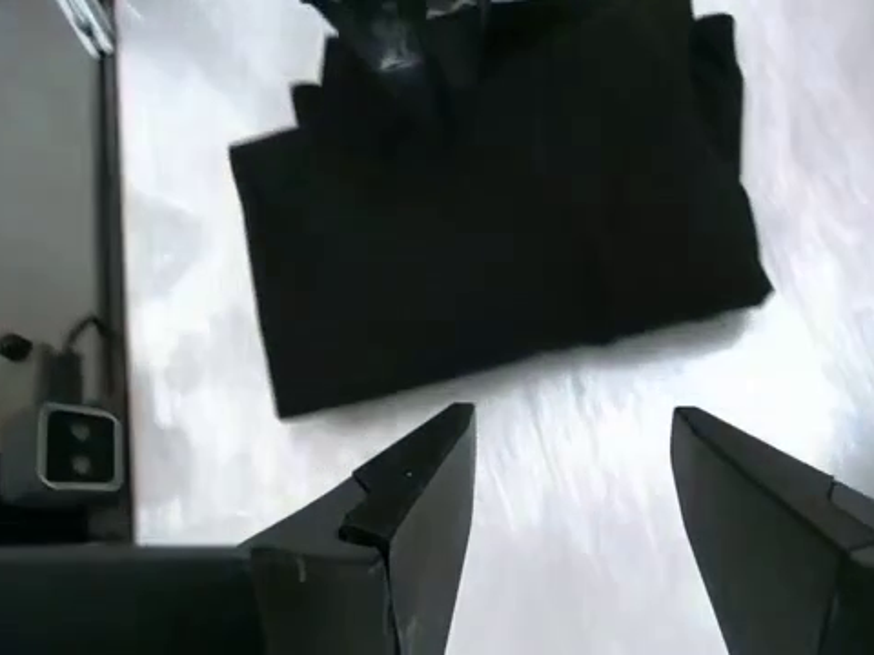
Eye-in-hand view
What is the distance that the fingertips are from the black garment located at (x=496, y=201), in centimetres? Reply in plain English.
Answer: It measures 22.2 cm.
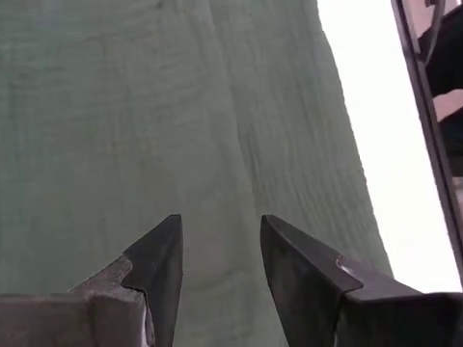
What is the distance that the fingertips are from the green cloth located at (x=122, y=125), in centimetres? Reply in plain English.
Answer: It measures 10.2 cm.
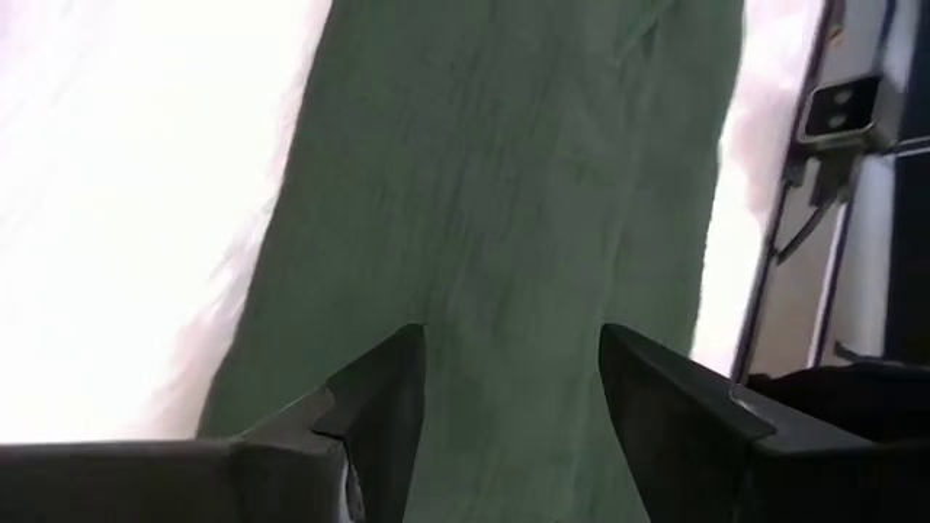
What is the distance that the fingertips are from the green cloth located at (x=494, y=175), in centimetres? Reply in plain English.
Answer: It measures 12.7 cm.
